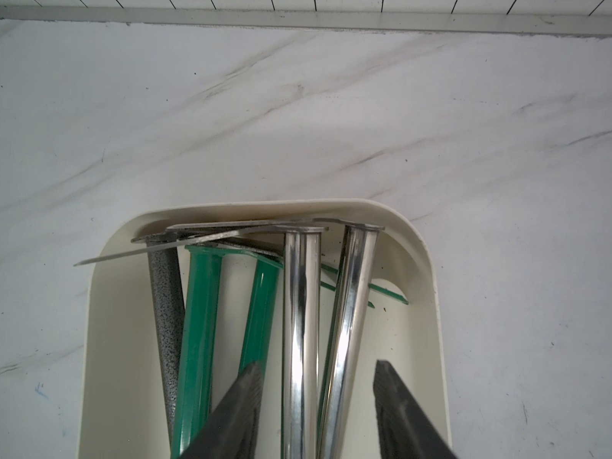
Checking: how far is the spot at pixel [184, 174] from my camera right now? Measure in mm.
298 mm
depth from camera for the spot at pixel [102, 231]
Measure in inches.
11.9 in
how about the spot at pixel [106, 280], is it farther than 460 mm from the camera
No
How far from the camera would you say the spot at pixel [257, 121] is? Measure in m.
0.293 m
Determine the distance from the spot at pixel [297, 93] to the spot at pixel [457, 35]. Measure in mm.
185 mm
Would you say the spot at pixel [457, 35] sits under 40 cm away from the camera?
Yes
